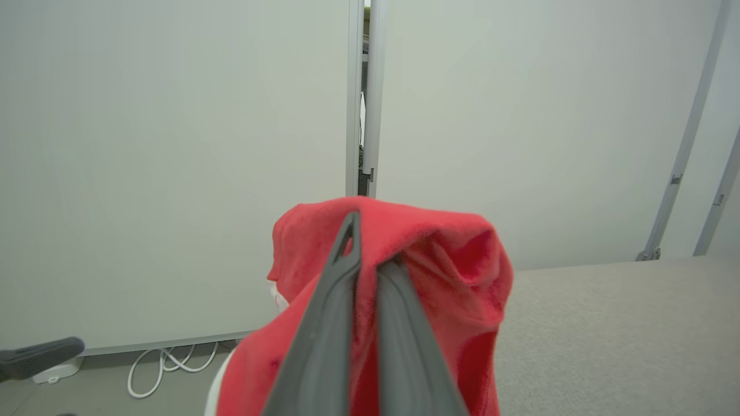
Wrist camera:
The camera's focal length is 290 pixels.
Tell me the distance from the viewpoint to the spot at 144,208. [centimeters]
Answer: Its depth is about 58.6 centimeters.
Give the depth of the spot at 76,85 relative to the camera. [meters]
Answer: The spot at 76,85 sits about 0.492 meters away.
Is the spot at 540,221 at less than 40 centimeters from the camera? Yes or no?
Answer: no
